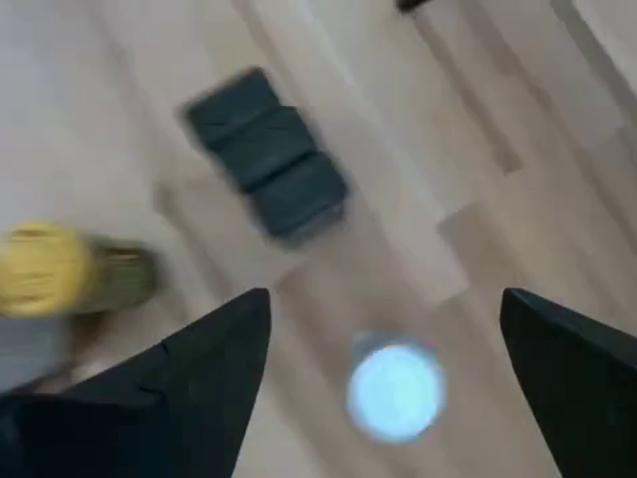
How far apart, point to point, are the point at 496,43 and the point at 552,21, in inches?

2.0 in

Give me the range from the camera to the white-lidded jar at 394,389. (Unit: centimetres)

20.8 cm

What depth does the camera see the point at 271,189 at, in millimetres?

247 mm

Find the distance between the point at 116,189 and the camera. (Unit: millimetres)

337 mm

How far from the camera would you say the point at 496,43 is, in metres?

0.335 m

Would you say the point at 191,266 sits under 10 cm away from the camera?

no

